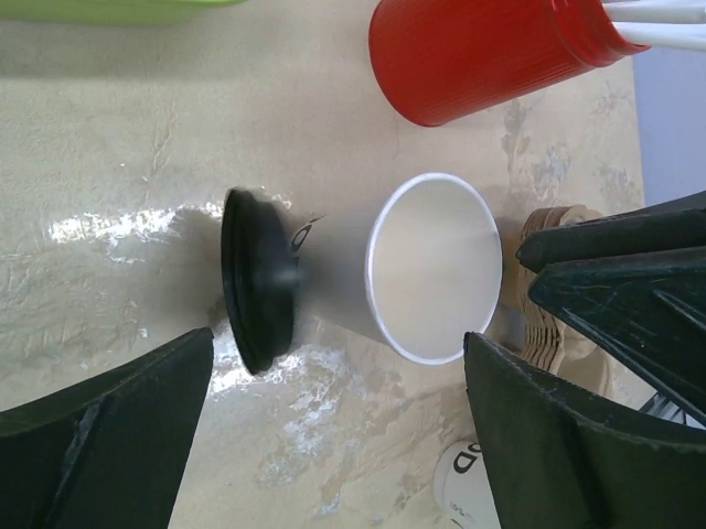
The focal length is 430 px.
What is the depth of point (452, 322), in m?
0.225
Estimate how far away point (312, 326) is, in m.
0.285
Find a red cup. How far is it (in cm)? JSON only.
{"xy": [449, 60], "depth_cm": 26.7}
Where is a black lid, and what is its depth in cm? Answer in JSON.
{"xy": [258, 269], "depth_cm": 17.2}
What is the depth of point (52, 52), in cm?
20.2
